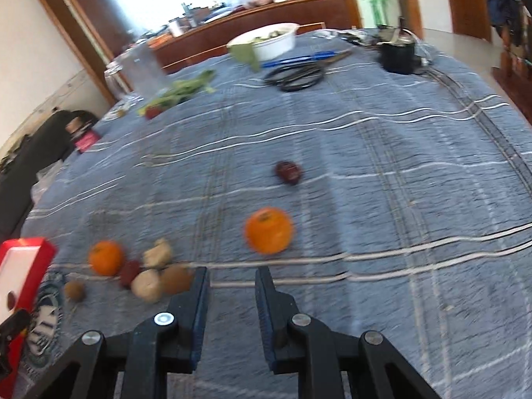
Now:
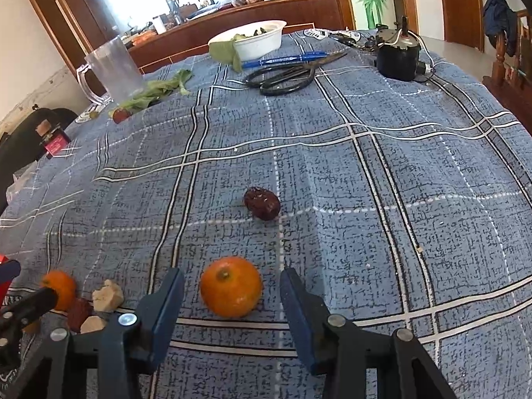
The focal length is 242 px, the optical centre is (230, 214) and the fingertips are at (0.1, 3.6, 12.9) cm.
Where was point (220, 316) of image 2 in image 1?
[260, 253]
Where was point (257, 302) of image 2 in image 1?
[289, 240]
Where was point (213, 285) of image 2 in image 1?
[256, 225]
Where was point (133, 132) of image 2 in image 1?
[168, 124]
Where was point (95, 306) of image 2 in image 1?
[146, 264]
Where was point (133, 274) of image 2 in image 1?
[181, 235]
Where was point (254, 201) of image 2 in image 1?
[282, 172]
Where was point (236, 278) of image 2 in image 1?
[275, 218]
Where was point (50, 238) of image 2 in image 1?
[94, 217]
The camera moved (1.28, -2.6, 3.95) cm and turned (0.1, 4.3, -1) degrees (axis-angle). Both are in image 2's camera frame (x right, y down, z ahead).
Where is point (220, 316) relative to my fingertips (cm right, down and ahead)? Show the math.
In image 1: (260, 253)
Lens distortion: too large to triangulate
Depth: about 12.4 cm
Right of the camera: about -0.6 cm
Down from the camera: about 5.6 cm
From the fingertips = (right, down, depth) - fingertips = (-0.6, 5.6, 12.4) - (0.1, 3.6, 12.9) = (-0.7, 2.0, -0.5) cm
Is that point where the fingertips would close? maybe
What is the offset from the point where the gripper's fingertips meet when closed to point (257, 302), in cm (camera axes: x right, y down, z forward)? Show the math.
In image 1: (289, 240)
Lens distortion: small
Without the rotation = (289, 240) rotated by (-0.1, -4.3, 1) degrees = (270, 241)
Parallax in y = 241 - 302 = -61 px
Pixels from centre = 241 - 214 = 27 px
Depth = (focal length * move down - pixels from centre * move ahead) / parallax = (242 * (-2.6) - 27 * 3.95) / (-61) = (-629.2 - 106.65) / (-61) = -735.85 / (-61) = 12.1 cm
Right of the camera: about 1.4 cm
Down from the camera: about 4.6 cm
From the fingertips = (right, down, depth) - fingertips = (1.4, 4.6, 12.1) - (0.1, 3.6, 12.9) = (1.3, 1.0, -0.8) cm
Is that point where the fingertips would close? yes
